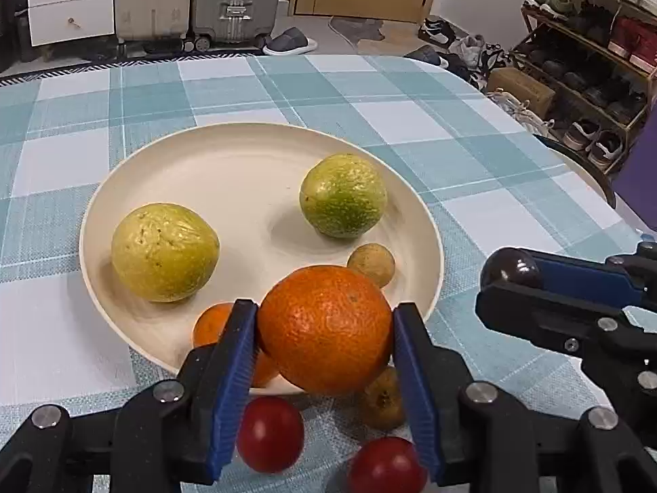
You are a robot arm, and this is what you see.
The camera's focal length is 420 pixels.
A person facing the same way as the camera: which side of the yellow-green guava is the green citrus on for them, left or right?
Answer: right
Turned a quarter turn clockwise, would the brownish fruit located at [383, 397] sit above the yellow-green guava in the picture?
Answer: no
Suppose the cream plate located at [228, 159] gets nudged to the left in the picture; would it end up more centred?
Answer: no
